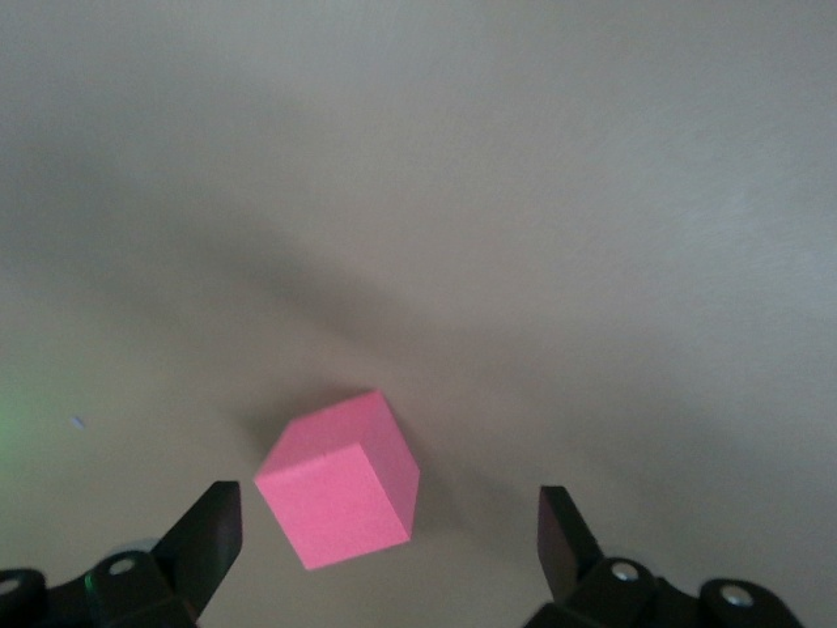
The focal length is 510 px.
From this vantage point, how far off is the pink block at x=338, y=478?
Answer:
roughly 24.0 cm
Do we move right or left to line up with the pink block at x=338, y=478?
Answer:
left
